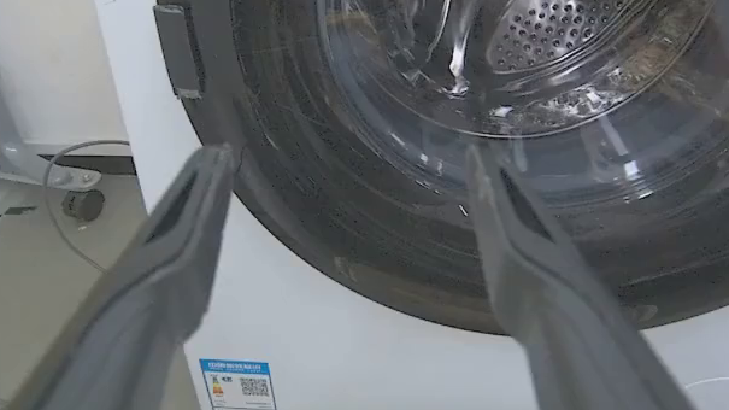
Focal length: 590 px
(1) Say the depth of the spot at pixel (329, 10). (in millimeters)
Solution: about 393 mm
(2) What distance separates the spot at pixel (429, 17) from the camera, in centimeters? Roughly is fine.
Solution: about 41 cm
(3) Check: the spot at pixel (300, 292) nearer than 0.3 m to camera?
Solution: no
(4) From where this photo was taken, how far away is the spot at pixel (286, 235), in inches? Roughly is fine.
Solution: about 17 in
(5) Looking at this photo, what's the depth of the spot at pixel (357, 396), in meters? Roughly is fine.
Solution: about 0.59 m
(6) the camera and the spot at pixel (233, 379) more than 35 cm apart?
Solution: yes
